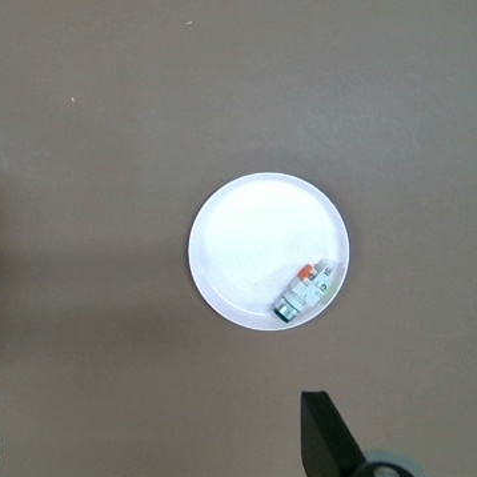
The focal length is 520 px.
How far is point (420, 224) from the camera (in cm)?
59.4
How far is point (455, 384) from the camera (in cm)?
60.0
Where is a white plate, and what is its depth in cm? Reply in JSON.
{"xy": [267, 225], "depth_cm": 60.9}
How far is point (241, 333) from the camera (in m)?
0.625
